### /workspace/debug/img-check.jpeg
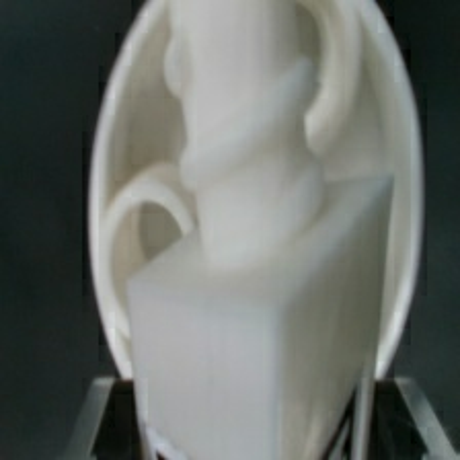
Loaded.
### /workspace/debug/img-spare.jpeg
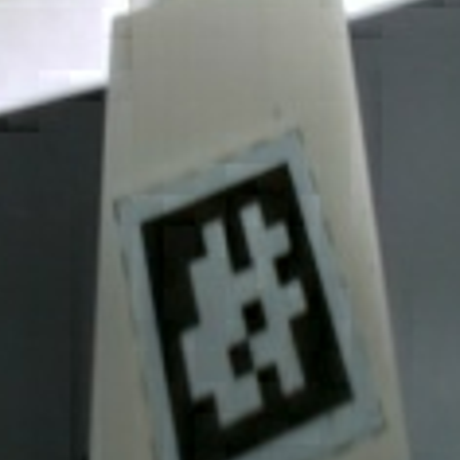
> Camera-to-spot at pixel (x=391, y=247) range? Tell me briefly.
I'd estimate 10.6 in.
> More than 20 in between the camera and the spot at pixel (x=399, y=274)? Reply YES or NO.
NO.
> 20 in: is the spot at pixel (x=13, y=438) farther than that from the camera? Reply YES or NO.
NO.
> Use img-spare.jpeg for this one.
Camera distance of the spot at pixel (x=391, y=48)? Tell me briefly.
It's about 8.7 in away.
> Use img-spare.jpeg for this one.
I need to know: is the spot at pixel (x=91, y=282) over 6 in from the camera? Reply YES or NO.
YES.
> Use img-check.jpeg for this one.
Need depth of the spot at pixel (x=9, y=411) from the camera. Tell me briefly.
5.8 in from the camera.
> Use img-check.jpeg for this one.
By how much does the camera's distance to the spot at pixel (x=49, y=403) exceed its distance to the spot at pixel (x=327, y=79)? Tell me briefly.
Around 1.2 in deeper.
